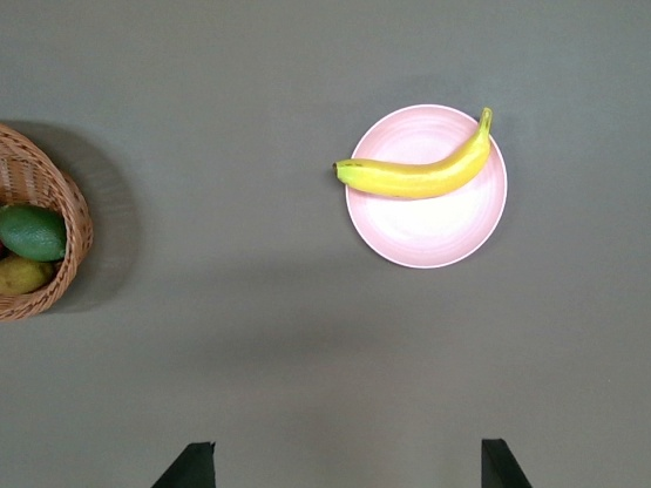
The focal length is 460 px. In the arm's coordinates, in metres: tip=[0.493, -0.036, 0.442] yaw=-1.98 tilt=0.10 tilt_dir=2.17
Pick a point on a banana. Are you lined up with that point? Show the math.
Banana: at (366, 175)
Going straight down, the gripper lands at: (384, 260)
Offset right in the picture ≈ -0.019 m
Offset up in the picture ≈ 0.109 m
Picture right, in the arm's axes = (cos(yaw), sin(yaw)) = (cos(-1.98), sin(-1.98)) = (-0.398, -0.917)
Picture up, in the arm's axes = (-sin(yaw), cos(yaw)) = (0.917, -0.398)
Move = offset right × picture right + offset up × picture up = -0.019 × (-0.398, -0.917) + 0.109 × (0.917, -0.398) = (0.108, -0.026) m
Target = tip + move = (0.493, -0.036) + (0.108, -0.026) = (0.601, -0.062) m
Distance to move = √(0.108² + (-0.026)²) = 0.111 m
Lined up (within 0.02 m)? 0.111 ≥ 0.02, so no
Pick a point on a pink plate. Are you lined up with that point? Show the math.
Pink plate: at (436, 231)
Going straight down, the gripper lands at: (384, 260)
Offset right in the picture ≈ 0.067 m
Offset up in the picture ≈ 0.039 m
Picture right, in the arm's axes = (cos(yaw), sin(yaw)) = (cos(-1.98), sin(-1.98)) = (-0.398, -0.917)
Picture up, in the arm's axes = (-sin(yaw), cos(yaw)) = (0.917, -0.398)
Move = offset right × picture right + offset up × picture up = 0.067 × (-0.398, -0.917) + 0.039 × (0.917, -0.398) = (0.009, -0.077) m
Target = tip + move = (0.493, -0.036) + (0.009, -0.077) = (0.502, -0.113) m
Distance to move = √(0.009² + (-0.077)²) = 0.078 m
Lined up (within 0.02 m)? 0.078 ≥ 0.02, so no
